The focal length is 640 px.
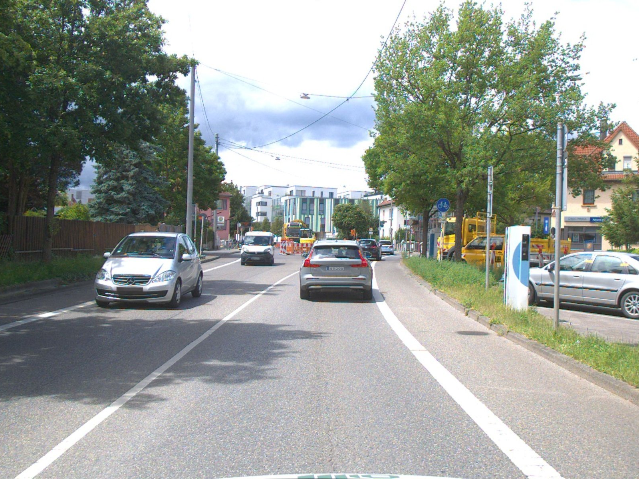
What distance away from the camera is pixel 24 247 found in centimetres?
2434

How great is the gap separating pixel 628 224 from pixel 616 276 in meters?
25.3

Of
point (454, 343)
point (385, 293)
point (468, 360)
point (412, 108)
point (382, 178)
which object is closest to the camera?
point (468, 360)

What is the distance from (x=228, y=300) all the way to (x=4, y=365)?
837 centimetres

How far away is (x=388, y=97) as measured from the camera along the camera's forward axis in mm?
29087

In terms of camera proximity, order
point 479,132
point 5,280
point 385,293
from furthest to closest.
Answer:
point 479,132
point 385,293
point 5,280

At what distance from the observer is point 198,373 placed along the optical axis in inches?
285

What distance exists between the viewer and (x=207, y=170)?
53.9 meters

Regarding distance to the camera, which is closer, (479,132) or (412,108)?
(479,132)

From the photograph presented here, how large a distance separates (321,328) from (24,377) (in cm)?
520

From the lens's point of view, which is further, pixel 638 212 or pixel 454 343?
pixel 638 212

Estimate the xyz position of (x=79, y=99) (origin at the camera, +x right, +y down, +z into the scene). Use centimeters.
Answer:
(-620, -346, 1659)

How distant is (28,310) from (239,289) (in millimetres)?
7161

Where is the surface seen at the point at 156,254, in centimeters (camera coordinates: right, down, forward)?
(-374, 34, 1481)

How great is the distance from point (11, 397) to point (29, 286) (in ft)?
34.7

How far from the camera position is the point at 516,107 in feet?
71.2

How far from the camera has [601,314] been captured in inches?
589

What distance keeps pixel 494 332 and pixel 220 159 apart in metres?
46.9

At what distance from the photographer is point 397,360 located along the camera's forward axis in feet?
27.4

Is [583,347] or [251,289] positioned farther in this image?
[251,289]

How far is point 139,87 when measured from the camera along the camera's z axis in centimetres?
2133

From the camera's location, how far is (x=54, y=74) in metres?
16.4

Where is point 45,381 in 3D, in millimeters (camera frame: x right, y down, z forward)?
(-2925, 1451, 6879)
